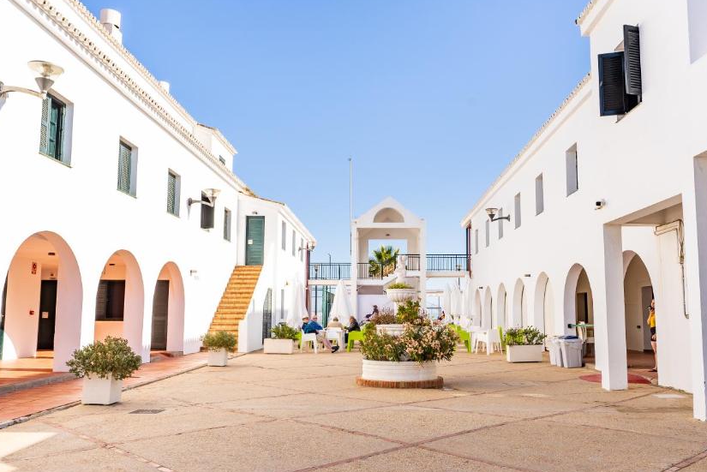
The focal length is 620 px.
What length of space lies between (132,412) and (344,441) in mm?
3158

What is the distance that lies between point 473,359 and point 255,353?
6.53 m

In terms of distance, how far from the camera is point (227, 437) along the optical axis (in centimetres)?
607

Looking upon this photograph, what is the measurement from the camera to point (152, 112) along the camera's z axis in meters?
14.2

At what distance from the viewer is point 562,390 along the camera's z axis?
378 inches

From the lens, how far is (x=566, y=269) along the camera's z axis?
13.8 m

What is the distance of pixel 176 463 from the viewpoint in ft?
16.6

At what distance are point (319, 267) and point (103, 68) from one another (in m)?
23.2

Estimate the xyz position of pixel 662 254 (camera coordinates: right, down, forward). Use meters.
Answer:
(4.88, 0.30, 9.67)

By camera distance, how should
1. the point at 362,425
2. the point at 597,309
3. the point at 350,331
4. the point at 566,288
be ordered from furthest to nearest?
the point at 350,331 > the point at 566,288 > the point at 597,309 > the point at 362,425

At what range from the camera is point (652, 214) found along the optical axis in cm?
933

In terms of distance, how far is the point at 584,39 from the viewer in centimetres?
1139

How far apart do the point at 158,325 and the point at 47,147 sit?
27.1 feet

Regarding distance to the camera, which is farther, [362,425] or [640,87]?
[640,87]

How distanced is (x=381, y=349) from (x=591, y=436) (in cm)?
451

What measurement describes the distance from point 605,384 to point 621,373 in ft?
1.00

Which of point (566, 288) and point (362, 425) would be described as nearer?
point (362, 425)

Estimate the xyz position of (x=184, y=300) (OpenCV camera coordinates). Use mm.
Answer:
(-4406, 1686, 16464)

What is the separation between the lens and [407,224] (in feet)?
88.8

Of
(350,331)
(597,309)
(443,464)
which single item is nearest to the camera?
(443,464)

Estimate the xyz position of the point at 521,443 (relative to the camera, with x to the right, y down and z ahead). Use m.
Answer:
(1.56, 1.92, 5.69)

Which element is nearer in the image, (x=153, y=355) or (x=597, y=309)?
(x=597, y=309)

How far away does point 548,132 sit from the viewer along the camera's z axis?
597 inches
